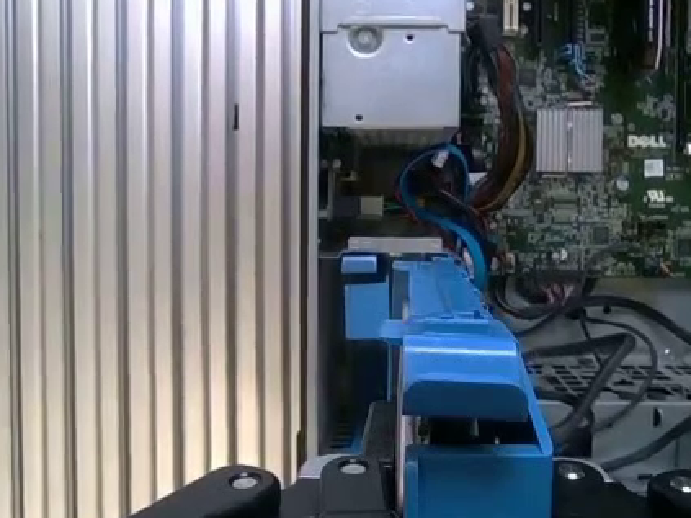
Going straight from the blue carrier near column 463, row 424 to the surface at column 54, row 355 covers 17.6 in.
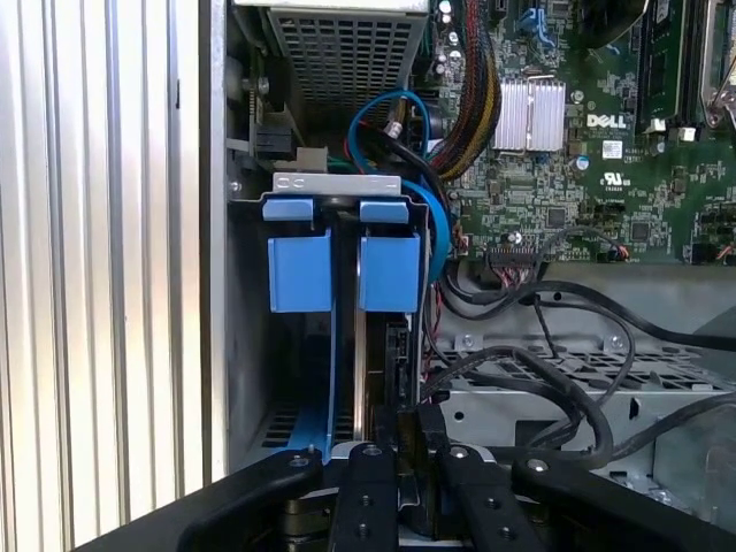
Going straight from the disk near column 390, row 273 to the surface at column 574, row 427 covers 5.0 in.
